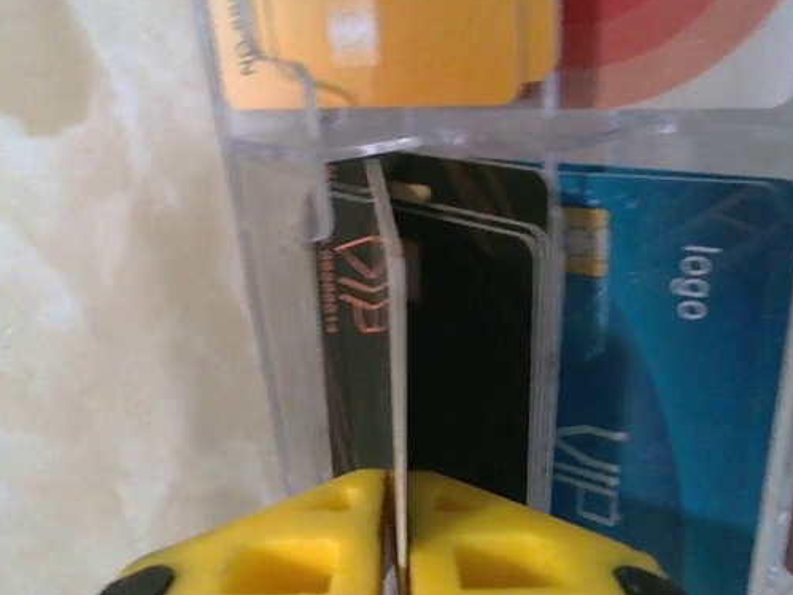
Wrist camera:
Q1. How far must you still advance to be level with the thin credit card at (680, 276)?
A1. Something like 1.0 cm.

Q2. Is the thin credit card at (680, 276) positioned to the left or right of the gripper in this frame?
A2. Confirmed: right.

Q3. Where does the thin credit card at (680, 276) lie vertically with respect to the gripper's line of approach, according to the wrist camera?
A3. About 3.3 cm up.

